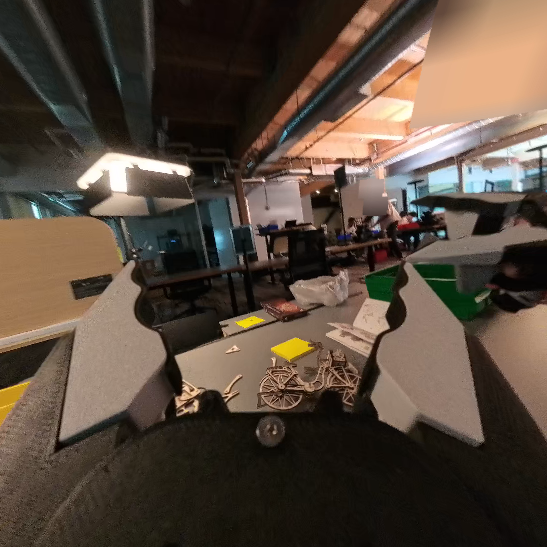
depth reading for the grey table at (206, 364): 54 centimeters
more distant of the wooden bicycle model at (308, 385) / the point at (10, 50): The point at (10, 50)
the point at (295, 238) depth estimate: 245 centimeters
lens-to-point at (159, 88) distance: 342 centimeters
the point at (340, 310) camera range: 77 centimeters
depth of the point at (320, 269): 266 centimeters
